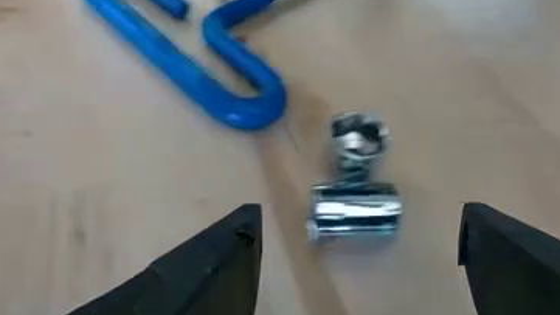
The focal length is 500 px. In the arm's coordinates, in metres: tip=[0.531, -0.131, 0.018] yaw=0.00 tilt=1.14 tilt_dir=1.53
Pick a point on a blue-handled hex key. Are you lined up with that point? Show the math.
Blue-handled hex key: pixel (172, 59)
Going straight down, the gripper lands at: (355, 278)
Gap right in the image ≈ -0.057 m
Gap up in the image ≈ 0.069 m
Image right, in the arm's axes = (cos(yaw), sin(yaw)) = (cos(0.00), sin(0.00)) = (1.000, 0.000)
Image up, in the arm's axes = (-sin(yaw), cos(yaw)) = (0.000, 1.000)
Move = gap right · image right + gap up · image up = -0.057 · (1.000, 0.000) + 0.069 · (0.000, 1.000) = (-0.057, 0.069) m
New position = tip + move = (0.531, -0.131) + (-0.057, 0.069) = (0.474, -0.062) m
Distance to move = √((-0.057)² + 0.069²) = 0.089 m
Lined up (within 0.02 m)? 0.089 ≥ 0.02, so no
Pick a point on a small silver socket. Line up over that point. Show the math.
Small silver socket: pixel (357, 193)
Going straight down, the gripper lands at: (355, 278)
Gap right in the image ≈ 0.000 m
Gap up in the image ≈ 0.016 m
Image right, in the arm's axes = (cos(yaw), sin(yaw)) = (cos(0.00), sin(0.00)) = (1.000, 0.000)
Image up, in the arm's axes = (-sin(yaw), cos(yaw)) = (0.000, 1.000)
Move = gap right · image right + gap up · image up = 0.000 · (1.000, 0.000) + 0.016 · (0.000, 1.000) = (0.000, 0.016) m
New position = tip + move = (0.531, -0.131) + (0.000, 0.016) = (0.531, -0.115) m
Distance to move = √(0.000² + 0.016²) = 0.016 m
Lined up before moving (within 0.02 m)? 0.016 < 0.02, so yes
